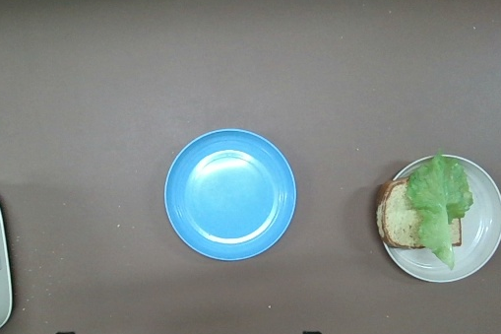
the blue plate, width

19.9 cm

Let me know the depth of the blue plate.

59.3 cm

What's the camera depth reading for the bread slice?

56.6 cm

